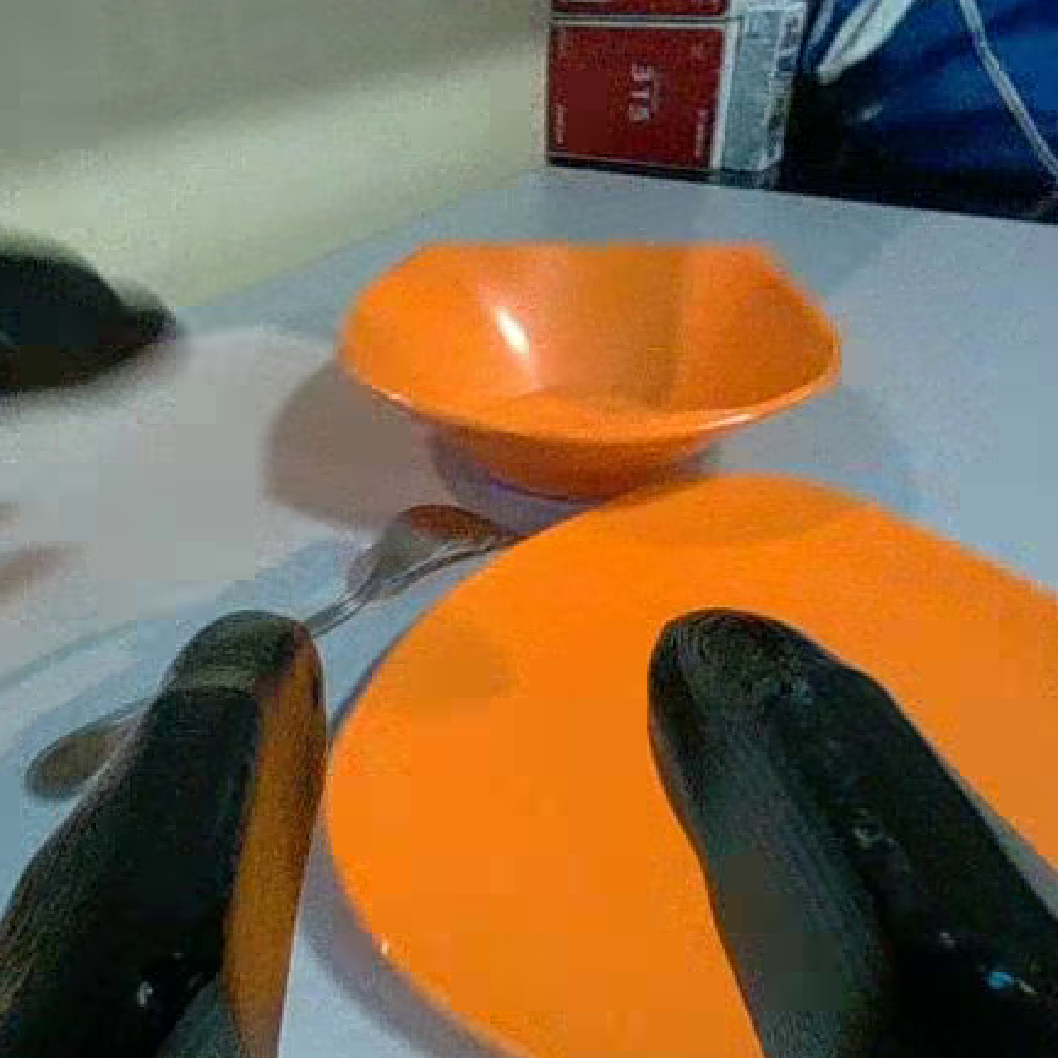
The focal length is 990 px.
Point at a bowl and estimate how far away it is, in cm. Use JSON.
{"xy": [591, 358], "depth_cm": 42.2}
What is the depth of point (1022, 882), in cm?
6.0
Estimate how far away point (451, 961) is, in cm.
19.8
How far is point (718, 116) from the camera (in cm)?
75.2
